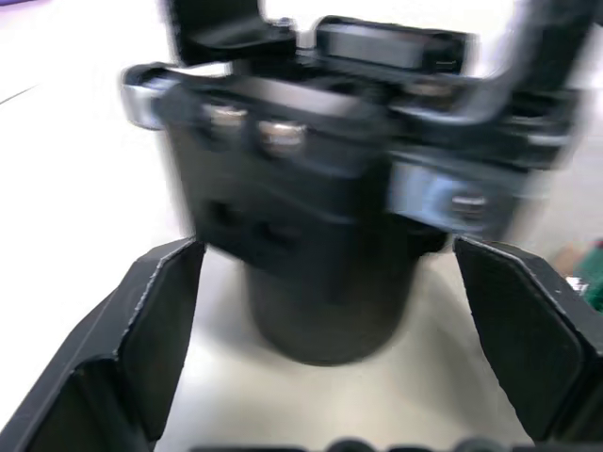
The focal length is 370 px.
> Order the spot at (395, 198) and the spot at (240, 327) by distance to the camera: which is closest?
spot at (395, 198)
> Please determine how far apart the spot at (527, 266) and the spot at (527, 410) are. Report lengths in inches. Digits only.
1.1
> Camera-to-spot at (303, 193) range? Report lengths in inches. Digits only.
2.4
